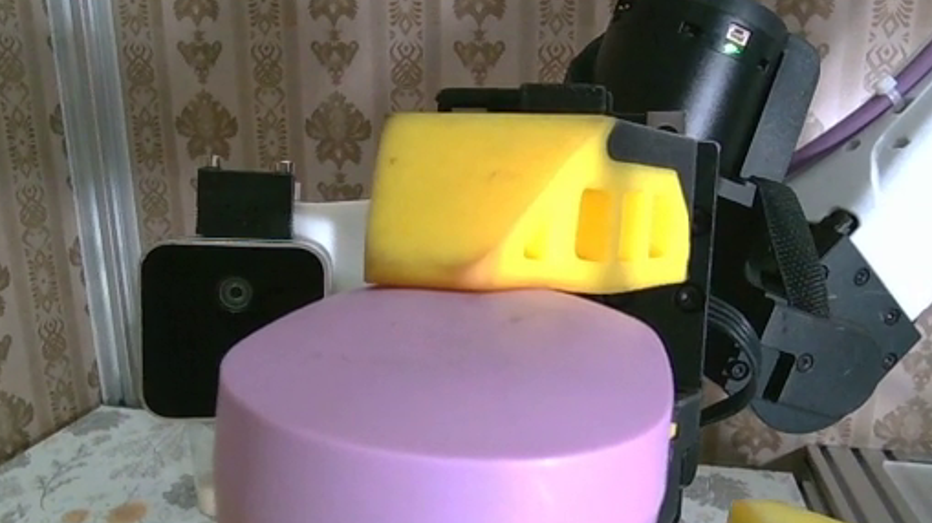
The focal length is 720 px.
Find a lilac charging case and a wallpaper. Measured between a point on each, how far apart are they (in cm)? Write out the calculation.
Lilac charging case: at (444, 458), depth ≈ 4.7 cm
Wallpaper: at (4, 361), depth ≈ 65.6 cm
Difference in the image plane ≈ 46.4 cm
Depth difference = 65.6 - 4.7 = 60.9 cm
Total distance = sqrt(difference in the image plane^2 + depth difference^2) = sqrt(46.4^2 + 60.9^2) = 76.6 cm
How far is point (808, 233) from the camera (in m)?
0.232
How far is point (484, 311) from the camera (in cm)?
7.5
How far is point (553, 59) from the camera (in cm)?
64.7
